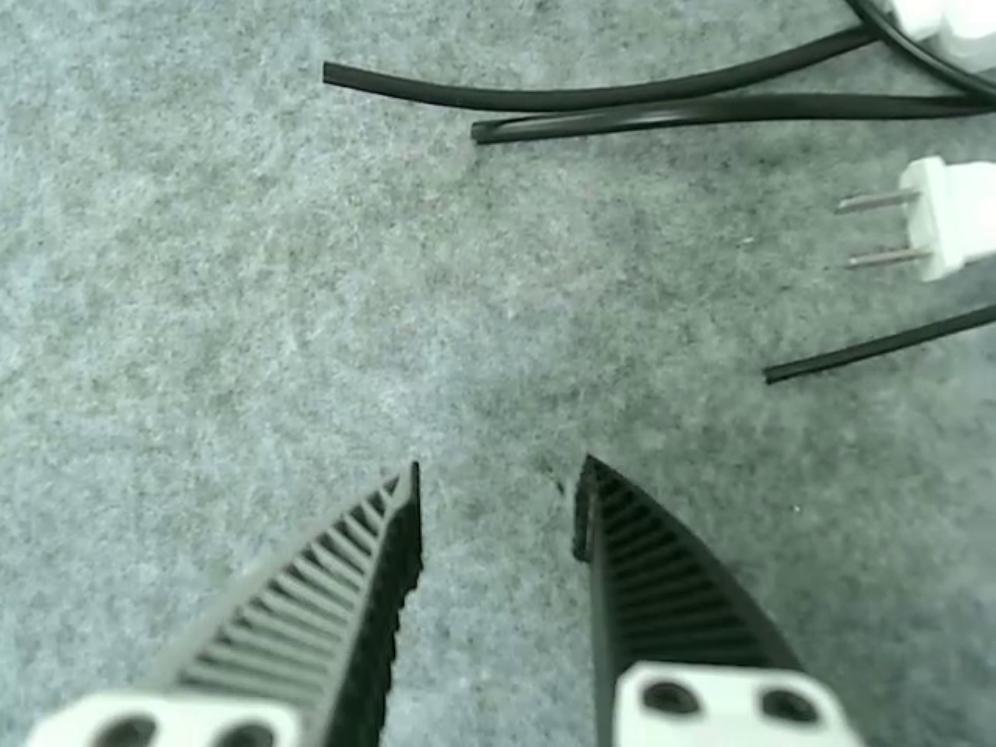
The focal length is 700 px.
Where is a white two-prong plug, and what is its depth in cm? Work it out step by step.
Position in the image: (950, 201)
Endpoints: (916, 162), (916, 260)
Span in pixels = 260 − 162 = 98 px
Real span ≈ 2.0 cm
Distance from the camera = focal length × real span ÷ span in pixels = 700 × 2.0 ÷ 98 = 14.3 cm
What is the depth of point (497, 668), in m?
0.151
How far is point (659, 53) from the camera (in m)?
0.173
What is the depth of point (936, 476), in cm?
14.5
